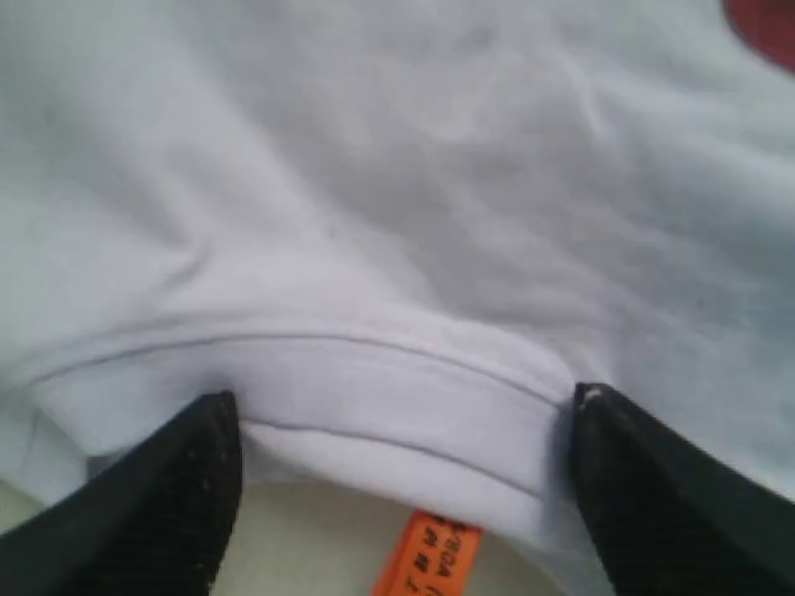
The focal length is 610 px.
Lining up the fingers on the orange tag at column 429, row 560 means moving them 0.5 cm to the right and 2.6 cm down.
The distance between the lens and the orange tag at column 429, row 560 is 12.4 cm.
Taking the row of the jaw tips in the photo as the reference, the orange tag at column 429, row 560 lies below it.
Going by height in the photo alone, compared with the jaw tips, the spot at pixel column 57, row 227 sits higher.
